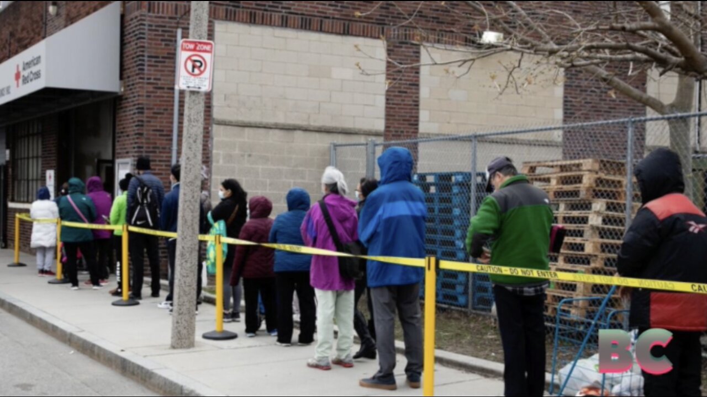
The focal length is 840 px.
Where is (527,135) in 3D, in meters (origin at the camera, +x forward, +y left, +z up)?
(17.67, -3.67, 1.34)

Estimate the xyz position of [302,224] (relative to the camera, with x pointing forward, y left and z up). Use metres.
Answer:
(8.23, 0.50, -0.25)

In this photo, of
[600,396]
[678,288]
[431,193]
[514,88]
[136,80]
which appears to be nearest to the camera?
[678,288]

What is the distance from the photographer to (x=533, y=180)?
420 inches

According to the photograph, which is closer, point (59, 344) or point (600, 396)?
point (600, 396)

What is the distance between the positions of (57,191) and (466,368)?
1364cm

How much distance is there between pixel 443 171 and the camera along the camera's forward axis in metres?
16.6

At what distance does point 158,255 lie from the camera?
13.2m

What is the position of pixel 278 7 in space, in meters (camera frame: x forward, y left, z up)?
(15.77, 1.42, 3.61)

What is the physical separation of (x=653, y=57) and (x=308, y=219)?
4.39 m

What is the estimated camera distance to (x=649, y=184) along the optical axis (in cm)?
558

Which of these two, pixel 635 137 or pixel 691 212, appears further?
pixel 635 137

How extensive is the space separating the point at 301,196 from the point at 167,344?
84.1 inches

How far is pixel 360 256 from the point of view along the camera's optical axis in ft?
23.7

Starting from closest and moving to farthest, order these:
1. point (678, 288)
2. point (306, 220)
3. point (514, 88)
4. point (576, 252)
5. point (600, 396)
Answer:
point (678, 288) → point (600, 396) → point (306, 220) → point (576, 252) → point (514, 88)

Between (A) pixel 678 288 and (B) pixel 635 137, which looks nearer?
(A) pixel 678 288

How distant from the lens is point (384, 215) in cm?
698

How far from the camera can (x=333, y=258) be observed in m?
7.85

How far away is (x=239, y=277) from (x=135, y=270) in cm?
359

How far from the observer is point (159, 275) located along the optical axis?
46.6ft

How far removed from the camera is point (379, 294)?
23.0 feet

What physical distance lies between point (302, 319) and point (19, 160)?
16439mm

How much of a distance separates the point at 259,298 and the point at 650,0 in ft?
20.2
